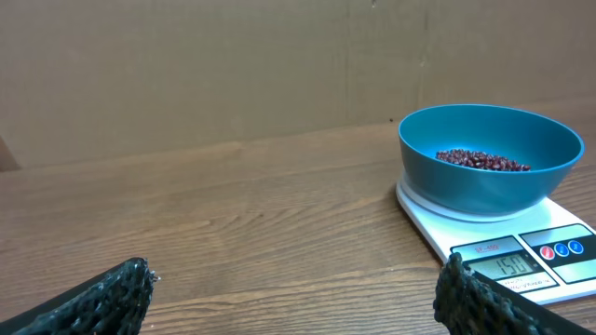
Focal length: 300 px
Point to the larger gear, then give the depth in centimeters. Not found.
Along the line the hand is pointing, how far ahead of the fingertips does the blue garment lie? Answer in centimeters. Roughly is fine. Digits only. Blue garment not found.
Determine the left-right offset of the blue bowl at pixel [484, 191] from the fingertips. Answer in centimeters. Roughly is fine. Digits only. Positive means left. -17
